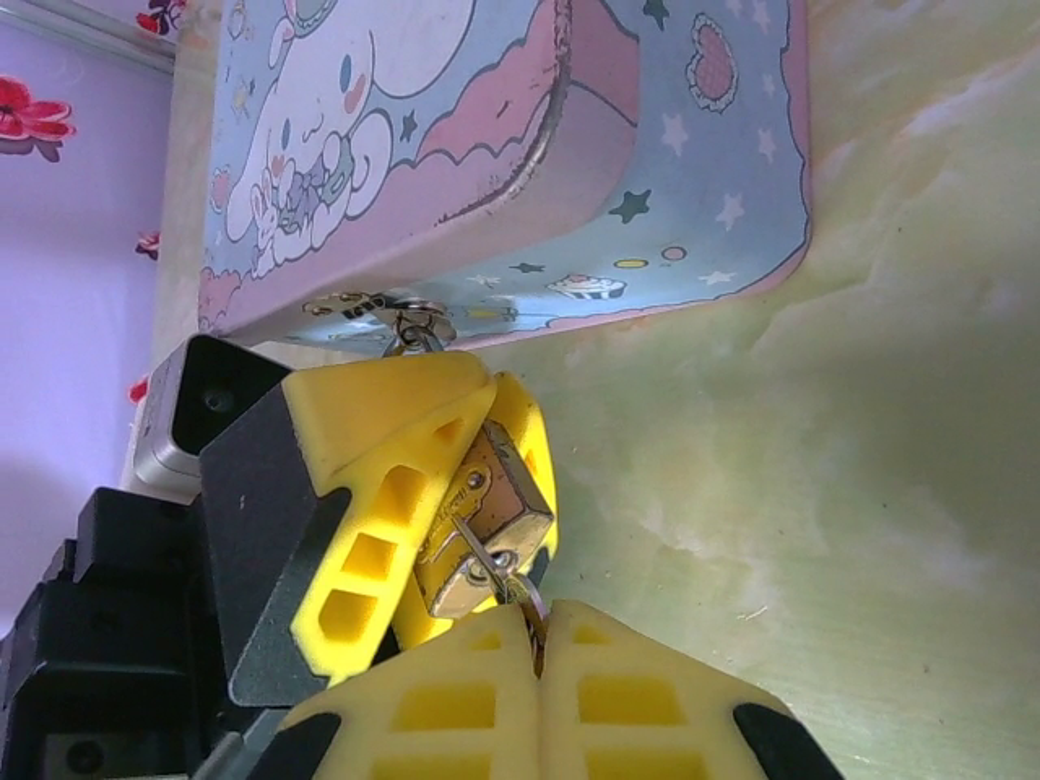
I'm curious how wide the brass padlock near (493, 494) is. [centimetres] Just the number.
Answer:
1.9
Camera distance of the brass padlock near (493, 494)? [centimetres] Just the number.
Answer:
11.3
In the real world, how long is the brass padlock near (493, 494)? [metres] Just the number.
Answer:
0.032
